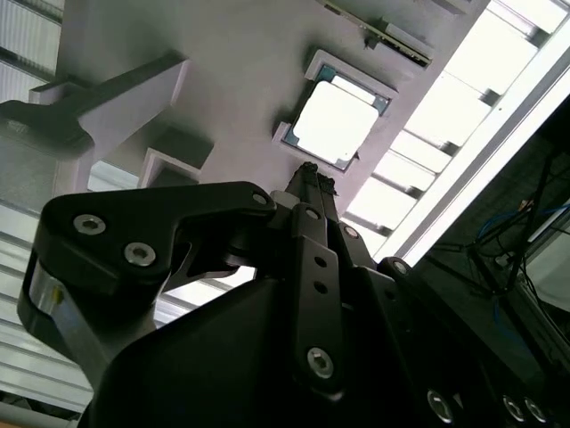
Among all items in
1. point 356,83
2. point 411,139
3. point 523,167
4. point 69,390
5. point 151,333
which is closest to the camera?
point 151,333

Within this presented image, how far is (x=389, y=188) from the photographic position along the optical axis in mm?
266

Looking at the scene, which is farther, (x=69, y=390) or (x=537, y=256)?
(x=537, y=256)

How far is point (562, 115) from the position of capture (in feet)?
3.306

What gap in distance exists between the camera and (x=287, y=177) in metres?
0.258

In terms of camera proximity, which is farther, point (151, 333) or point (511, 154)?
point (511, 154)

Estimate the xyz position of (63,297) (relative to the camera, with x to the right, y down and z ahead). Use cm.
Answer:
(-4.5, 1.7, 7.1)

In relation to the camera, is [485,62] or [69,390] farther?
[69,390]

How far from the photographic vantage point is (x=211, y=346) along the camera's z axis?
0.064 meters

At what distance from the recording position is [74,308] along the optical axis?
0.068 meters

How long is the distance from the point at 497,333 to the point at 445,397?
1801 millimetres

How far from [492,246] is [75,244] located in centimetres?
138.9

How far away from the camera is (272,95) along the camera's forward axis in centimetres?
22.7

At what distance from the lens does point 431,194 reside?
0.266m

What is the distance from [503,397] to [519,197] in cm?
132.8

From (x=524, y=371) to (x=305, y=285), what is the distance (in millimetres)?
2085

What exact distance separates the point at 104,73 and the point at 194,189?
172 mm

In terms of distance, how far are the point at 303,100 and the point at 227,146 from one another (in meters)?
0.061

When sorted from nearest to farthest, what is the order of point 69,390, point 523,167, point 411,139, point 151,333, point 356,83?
point 151,333 → point 356,83 → point 411,139 → point 69,390 → point 523,167

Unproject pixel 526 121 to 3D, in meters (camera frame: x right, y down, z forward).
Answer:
(0.162, -0.060, 0.233)

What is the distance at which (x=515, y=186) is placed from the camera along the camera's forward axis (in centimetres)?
115.7

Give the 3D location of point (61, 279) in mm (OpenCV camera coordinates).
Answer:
(-45, 14, 71)

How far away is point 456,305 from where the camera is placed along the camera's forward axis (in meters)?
1.459
